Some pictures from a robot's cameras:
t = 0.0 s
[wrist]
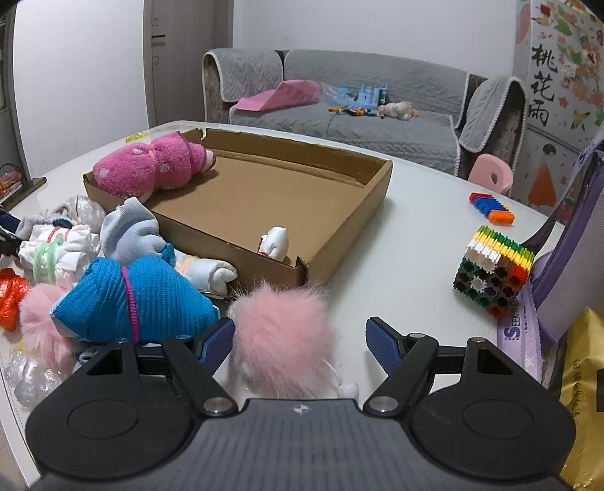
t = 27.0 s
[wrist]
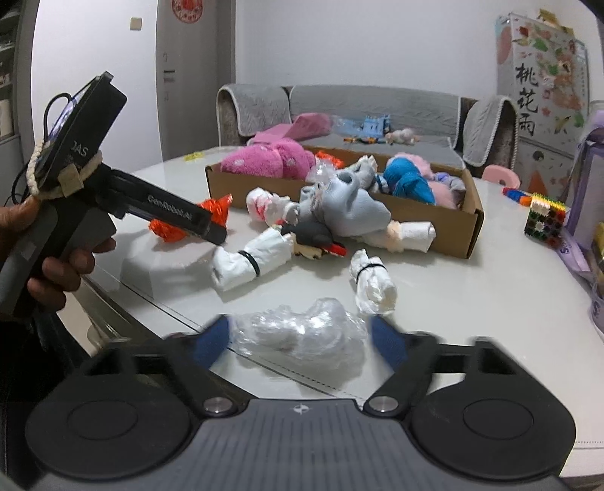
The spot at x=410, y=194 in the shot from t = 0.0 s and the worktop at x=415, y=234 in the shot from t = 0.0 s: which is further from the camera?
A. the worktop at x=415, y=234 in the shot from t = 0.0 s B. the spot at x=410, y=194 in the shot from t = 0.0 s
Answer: B.
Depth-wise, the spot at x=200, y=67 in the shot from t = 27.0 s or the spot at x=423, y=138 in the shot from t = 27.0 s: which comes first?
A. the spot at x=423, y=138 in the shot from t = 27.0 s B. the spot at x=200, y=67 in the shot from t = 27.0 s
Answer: A.
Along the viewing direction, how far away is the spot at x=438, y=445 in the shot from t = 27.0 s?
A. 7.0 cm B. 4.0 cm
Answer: B.
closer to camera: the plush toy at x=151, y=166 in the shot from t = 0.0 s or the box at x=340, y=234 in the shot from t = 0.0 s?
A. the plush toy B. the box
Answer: B.
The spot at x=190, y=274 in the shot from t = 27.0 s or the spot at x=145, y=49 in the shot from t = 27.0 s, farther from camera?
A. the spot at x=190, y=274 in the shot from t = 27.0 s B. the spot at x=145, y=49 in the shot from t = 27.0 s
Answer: B.
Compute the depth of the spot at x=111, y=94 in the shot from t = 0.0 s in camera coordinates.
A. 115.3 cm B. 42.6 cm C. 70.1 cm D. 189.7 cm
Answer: A.
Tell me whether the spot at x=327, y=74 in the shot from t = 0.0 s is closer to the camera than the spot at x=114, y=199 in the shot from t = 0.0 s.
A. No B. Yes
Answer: A.
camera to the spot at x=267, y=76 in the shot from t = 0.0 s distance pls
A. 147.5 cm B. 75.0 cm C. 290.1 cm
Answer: A.
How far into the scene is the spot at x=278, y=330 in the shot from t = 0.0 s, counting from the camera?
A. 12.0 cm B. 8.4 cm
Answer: A.
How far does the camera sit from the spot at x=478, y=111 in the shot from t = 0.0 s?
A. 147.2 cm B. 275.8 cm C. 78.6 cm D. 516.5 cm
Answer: C.
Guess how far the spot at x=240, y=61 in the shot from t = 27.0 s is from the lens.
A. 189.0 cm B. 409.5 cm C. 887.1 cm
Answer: A.
